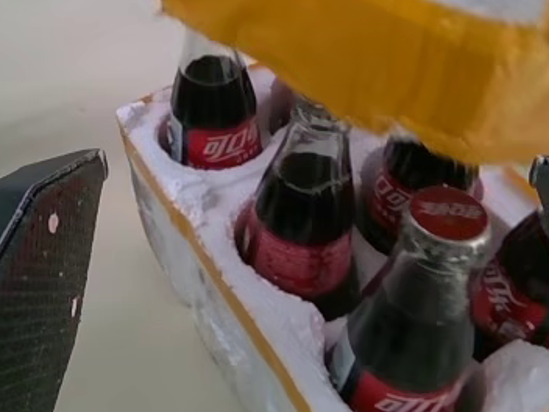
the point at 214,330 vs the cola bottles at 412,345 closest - The cola bottles at 412,345.
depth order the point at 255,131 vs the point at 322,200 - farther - The point at 255,131.
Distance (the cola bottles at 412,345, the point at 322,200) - 7.1 centimetres.
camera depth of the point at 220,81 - 31.3 centimetres.
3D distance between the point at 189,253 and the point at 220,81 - 9.0 centimetres.
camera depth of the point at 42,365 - 7.5 centimetres.
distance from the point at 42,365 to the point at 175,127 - 26.0 centimetres.
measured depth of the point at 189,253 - 31.6 centimetres.
